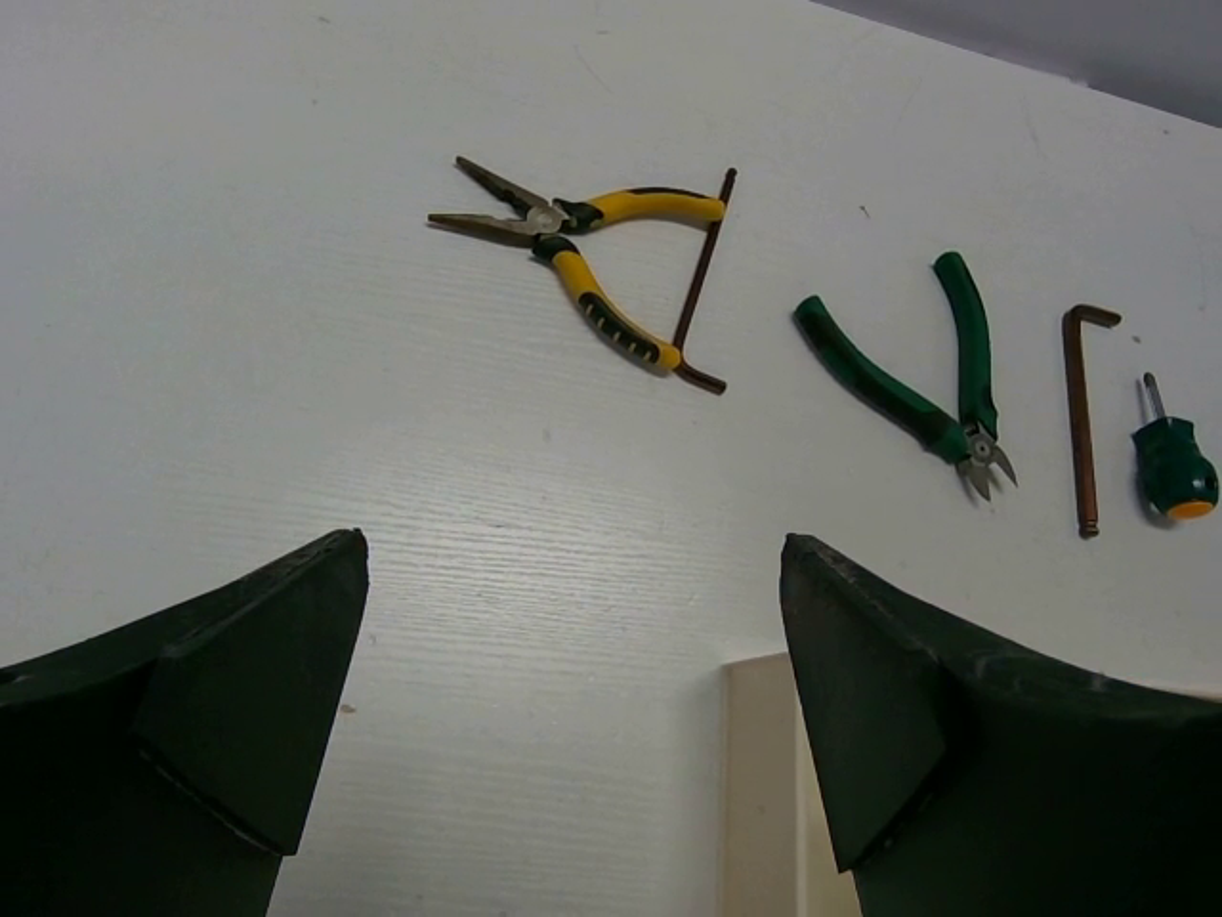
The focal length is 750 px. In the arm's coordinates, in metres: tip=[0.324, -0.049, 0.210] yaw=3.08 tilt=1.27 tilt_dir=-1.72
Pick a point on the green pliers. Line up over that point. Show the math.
Green pliers: at (965, 444)
Where the gripper would land: (465, 662)
Offset right in the picture ≈ 0.265 m
Offset up in the picture ≈ 0.123 m
Picture right, in the arm's axes = (cos(yaw), sin(yaw)) = (cos(3.08), sin(3.08)) = (-0.998, 0.062)
Picture up, in the arm's axes = (-sin(yaw), cos(yaw)) = (-0.062, -0.998)
Move = offset right × picture right + offset up × picture up = 0.265 × (-0.998, 0.062) + 0.123 × (-0.062, -0.998) = (-0.272, -0.106) m
New position = tip + move = (0.324, -0.049) + (-0.272, -0.106) = (0.052, -0.155) m
Distance to move = √((-0.272)² + (-0.106)²) = 0.292 m
Lined up to begin with (within 0.02 m)? 0.292 ≥ 0.02, so no
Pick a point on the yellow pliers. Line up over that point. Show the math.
Yellow pliers: at (545, 218)
Where the gripper would land: (465, 662)
Offset right in the picture ≈ 0.026 m
Offset up in the picture ≈ 0.229 m
Picture right, in the arm's axes = (cos(yaw), sin(yaw)) = (cos(3.08), sin(3.08)) = (-0.998, 0.062)
Picture up, in the arm's axes = (-sin(yaw), cos(yaw)) = (-0.062, -0.998)
Move = offset right × picture right + offset up × picture up = 0.026 × (-0.998, 0.062) + 0.229 × (-0.062, -0.998) = (-0.040, -0.227) m
New position = tip + move = (0.324, -0.049) + (-0.040, -0.227) = (0.284, -0.276) m
Distance to move = √((-0.040)² + (-0.227)²) = 0.230 m
Lined up to begin with (within 0.02 m)? 0.230 ≥ 0.02, so no
